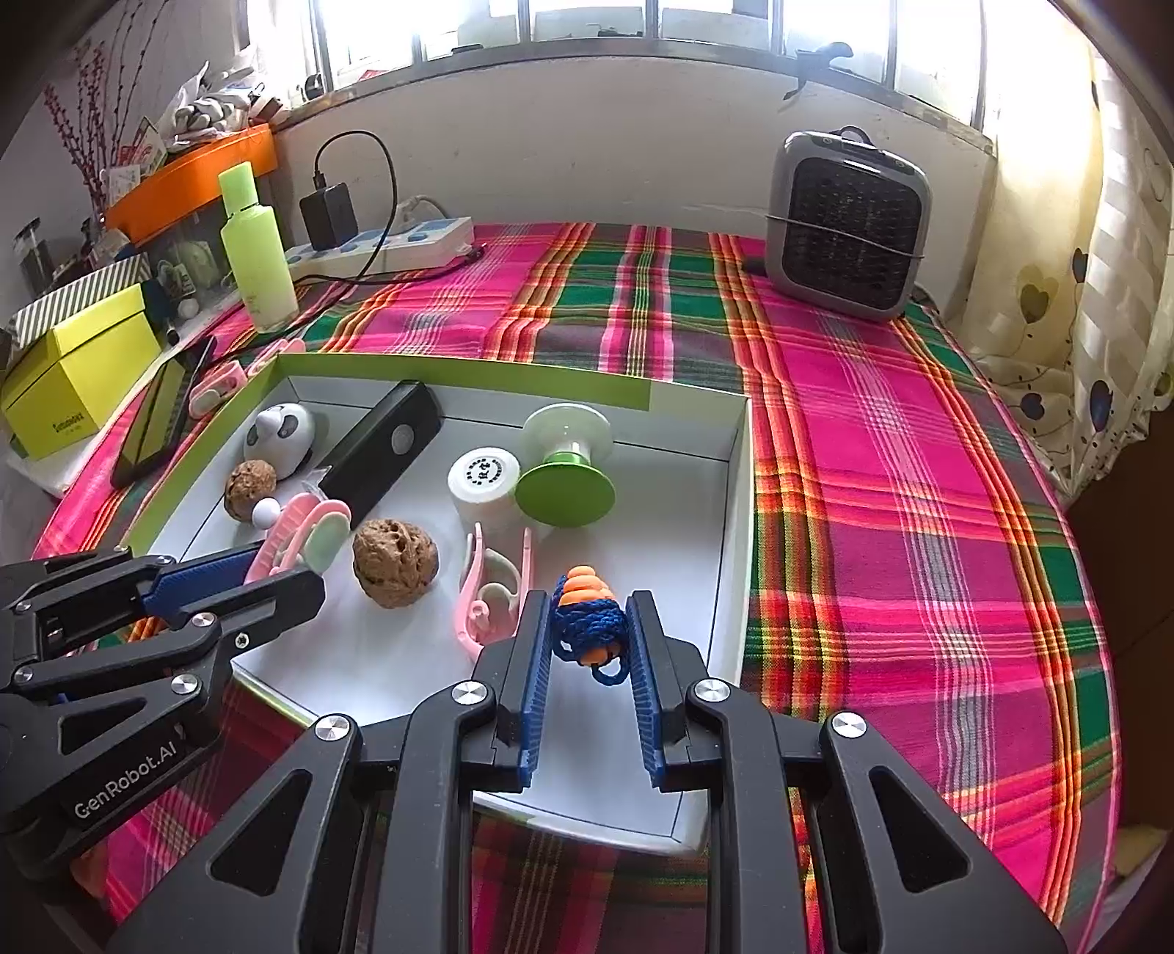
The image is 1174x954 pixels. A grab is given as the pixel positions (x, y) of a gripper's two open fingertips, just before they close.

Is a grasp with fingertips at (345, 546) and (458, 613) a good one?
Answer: No

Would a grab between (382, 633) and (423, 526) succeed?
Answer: Yes

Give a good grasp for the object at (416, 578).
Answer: [[368, 658], [424, 505]]

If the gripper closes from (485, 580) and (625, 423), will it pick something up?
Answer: No

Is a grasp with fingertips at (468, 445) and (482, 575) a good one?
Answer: Yes

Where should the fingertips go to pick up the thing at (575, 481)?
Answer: [[436, 511], [635, 471]]

